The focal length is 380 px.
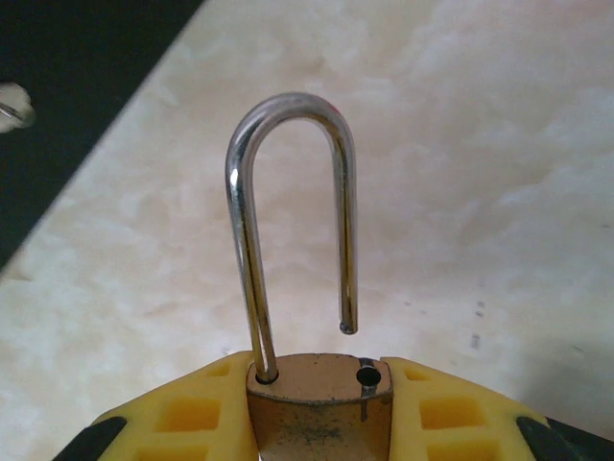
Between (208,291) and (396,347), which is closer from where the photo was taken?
(396,347)

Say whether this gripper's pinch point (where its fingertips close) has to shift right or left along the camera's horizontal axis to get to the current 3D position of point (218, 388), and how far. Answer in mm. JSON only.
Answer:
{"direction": "left", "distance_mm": 18}

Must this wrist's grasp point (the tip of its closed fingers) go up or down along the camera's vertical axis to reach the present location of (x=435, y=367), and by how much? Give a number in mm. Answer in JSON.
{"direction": "down", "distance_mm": 24}

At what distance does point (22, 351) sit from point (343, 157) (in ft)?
0.787

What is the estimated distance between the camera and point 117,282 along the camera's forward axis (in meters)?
0.210

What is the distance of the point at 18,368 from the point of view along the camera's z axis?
0.719 ft

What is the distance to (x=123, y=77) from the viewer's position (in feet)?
0.665

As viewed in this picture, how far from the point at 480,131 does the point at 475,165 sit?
17 mm

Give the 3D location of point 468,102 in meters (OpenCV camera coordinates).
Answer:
(0.076, -0.062, 0.177)

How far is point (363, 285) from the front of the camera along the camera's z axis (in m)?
0.179

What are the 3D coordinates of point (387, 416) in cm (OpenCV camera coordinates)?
(1.4, 3.1, 6.4)

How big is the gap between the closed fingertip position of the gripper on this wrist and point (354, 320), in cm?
1.8

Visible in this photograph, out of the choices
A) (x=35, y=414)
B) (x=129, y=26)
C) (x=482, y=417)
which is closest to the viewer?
(x=482, y=417)

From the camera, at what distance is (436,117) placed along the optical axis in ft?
0.589

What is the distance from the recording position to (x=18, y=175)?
19.2 cm

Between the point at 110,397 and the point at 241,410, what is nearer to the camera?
the point at 241,410

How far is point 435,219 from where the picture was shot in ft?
0.575

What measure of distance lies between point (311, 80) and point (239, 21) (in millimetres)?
57

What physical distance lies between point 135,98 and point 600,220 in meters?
0.244

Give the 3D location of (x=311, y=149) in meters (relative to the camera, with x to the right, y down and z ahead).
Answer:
(0.002, -0.043, 0.192)

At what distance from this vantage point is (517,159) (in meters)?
0.170

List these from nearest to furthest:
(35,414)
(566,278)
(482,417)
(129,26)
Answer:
(482,417)
(566,278)
(129,26)
(35,414)

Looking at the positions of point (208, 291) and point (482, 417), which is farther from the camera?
point (208, 291)

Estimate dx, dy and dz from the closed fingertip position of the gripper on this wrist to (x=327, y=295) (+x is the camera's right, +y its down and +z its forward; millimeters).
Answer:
(9, -6, 90)

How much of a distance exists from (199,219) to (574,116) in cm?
18.6

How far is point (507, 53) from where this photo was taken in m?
0.175

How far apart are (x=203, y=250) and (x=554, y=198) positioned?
0.169 metres
